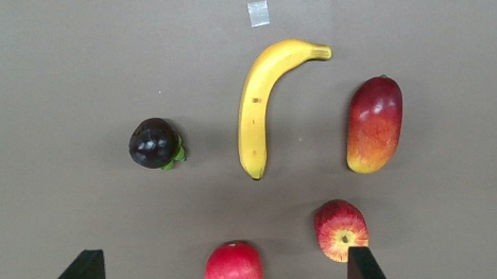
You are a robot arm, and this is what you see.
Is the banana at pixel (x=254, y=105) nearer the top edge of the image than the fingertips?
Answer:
yes
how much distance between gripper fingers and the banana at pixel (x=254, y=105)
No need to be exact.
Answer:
33cm
